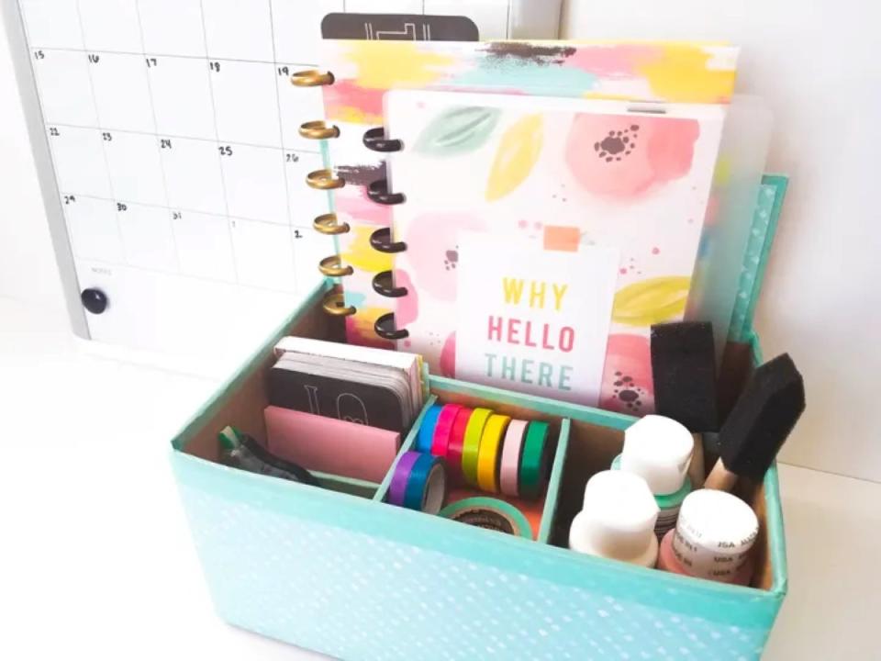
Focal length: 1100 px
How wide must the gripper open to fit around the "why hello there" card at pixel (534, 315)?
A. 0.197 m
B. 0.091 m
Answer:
B
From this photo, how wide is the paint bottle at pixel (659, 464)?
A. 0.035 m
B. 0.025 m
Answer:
A
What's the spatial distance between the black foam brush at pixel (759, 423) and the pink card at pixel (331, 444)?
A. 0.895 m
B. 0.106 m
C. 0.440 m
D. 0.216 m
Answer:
D
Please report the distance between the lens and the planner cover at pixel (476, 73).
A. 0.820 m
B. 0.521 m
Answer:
B
